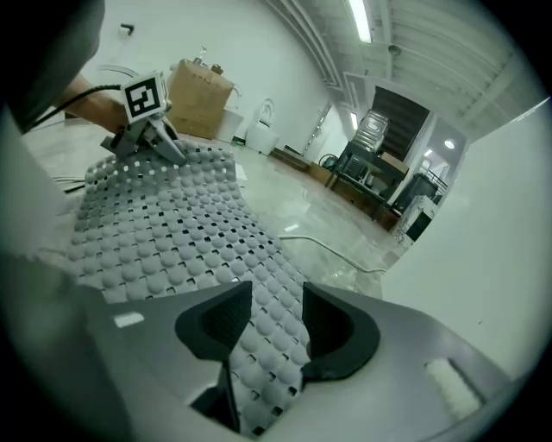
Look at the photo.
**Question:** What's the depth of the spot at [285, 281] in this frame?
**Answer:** About 19.7 cm from the camera.

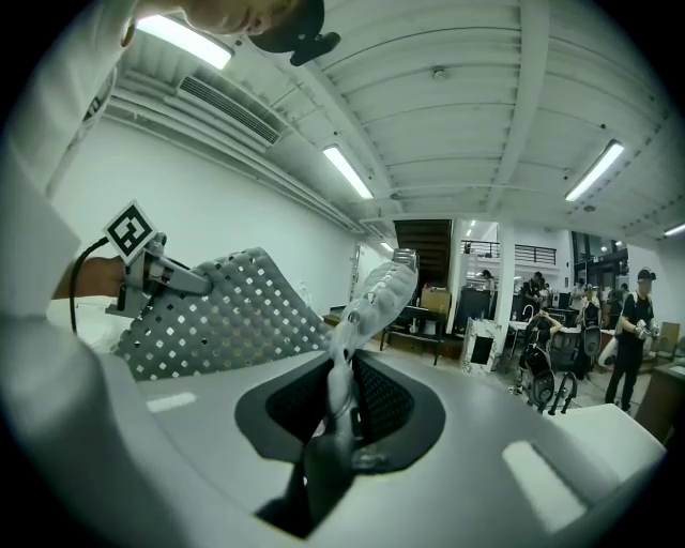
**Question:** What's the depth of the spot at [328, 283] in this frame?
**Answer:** About 383.0 cm from the camera.

